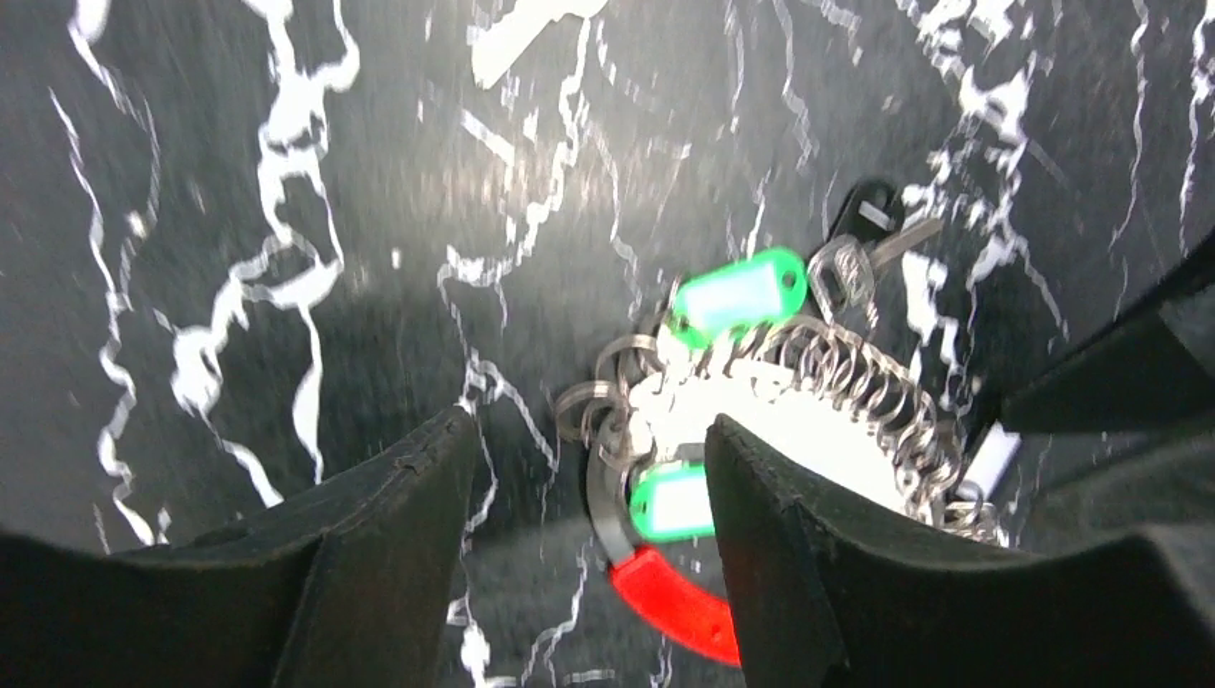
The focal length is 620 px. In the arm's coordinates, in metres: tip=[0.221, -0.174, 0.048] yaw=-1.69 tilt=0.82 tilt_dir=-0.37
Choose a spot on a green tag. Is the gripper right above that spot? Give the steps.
Green tag: pixel (748, 294)
Going straight down, the gripper lands at: (558, 400)
Offset right in the image ≈ 0.058 m
Offset up in the image ≈ 0.031 m
Image right, in the arm's axes = (cos(yaw), sin(yaw)) = (cos(-1.69), sin(-1.69)) = (-0.119, -0.993)
Image up, in the arm's axes = (-sin(yaw), cos(yaw)) = (0.993, -0.119)
Move = offset right × image right + offset up × image up = 0.058 × (-0.119, -0.993) + 0.031 × (0.993, -0.119) = (0.024, -0.061) m
Target = tip + move = (0.221, -0.174) + (0.024, -0.061) = (0.245, -0.235) m
Distance to move = √(0.024² + (-0.061)²) = 0.066 m
Lined up (within 0.02 m)? 0.066 ≥ 0.02, so no
